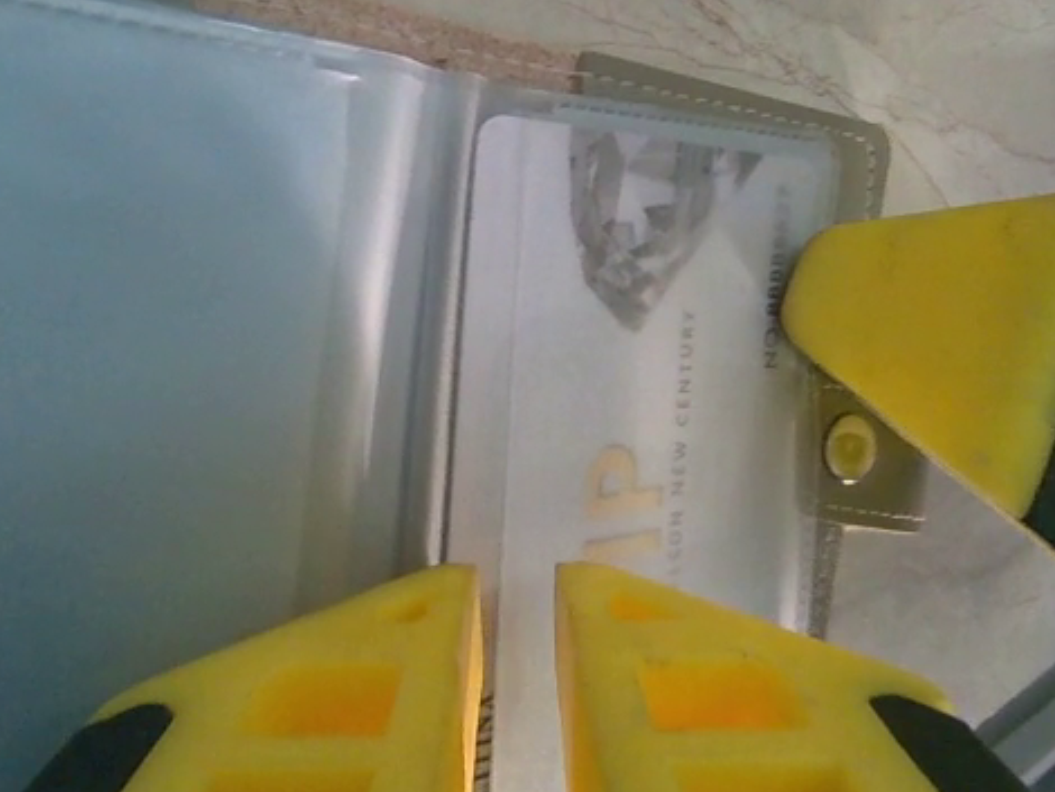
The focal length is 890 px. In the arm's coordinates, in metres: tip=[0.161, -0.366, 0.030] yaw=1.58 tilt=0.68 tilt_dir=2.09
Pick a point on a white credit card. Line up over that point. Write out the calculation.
White credit card: pixel (634, 402)
Going straight down, the gripper lands at: (493, 593)
Error right in the image ≈ 0.020 m
Error up in the image ≈ 0.018 m
Image right, in the arm's axes = (cos(yaw), sin(yaw)) = (cos(1.58), sin(1.58)) = (-0.009, 1.000)
Image up, in the arm's axes = (-sin(yaw), cos(yaw)) = (-1.000, -0.009)
Move = error right × image right + error up × image up = 0.020 × (-0.009, 1.000) + 0.018 × (-1.000, -0.009) = (-0.018, 0.020) m
Goal = tip + move = (0.161, -0.366) + (-0.018, 0.020) = (0.143, -0.346) m
Distance to move = √((-0.018)² + 0.020²) = 0.027 m
Lined up before the move (within 0.02 m)? 0.027 ≥ 0.02, so no
